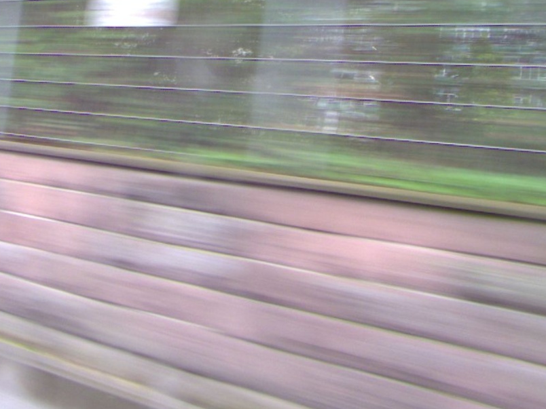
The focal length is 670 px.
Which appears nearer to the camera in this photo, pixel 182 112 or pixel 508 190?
pixel 508 190

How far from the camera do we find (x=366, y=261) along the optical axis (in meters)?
3.70

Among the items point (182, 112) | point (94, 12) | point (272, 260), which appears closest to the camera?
point (272, 260)

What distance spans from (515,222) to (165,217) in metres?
1.93

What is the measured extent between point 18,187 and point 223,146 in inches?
63.9

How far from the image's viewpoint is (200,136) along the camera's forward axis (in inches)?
176

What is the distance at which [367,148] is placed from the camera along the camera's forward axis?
396 cm

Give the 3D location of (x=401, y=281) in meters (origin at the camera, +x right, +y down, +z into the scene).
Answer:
(0.63, 0.38, 3.66)

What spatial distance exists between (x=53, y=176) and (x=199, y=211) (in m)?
1.19

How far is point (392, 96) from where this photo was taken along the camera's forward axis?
4.37m

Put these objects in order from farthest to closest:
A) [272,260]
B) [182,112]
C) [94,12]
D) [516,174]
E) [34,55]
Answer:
[34,55], [94,12], [182,112], [272,260], [516,174]

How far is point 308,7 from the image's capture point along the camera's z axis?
3.92 m

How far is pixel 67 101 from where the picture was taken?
4.81 metres

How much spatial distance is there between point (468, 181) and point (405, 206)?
1.06ft

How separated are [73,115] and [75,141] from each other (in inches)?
8.2

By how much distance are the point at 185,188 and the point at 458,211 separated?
5.08 ft

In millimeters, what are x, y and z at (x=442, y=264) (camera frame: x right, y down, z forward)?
(814, 279, 3562)

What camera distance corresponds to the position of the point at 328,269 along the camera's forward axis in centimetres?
378

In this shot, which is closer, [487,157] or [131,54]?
[487,157]

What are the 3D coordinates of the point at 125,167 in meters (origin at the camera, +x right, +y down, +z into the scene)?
(-0.95, -0.23, 4.27)

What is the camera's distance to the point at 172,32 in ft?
16.1

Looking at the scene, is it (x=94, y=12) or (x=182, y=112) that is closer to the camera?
(x=182, y=112)

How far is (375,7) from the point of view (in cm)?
407
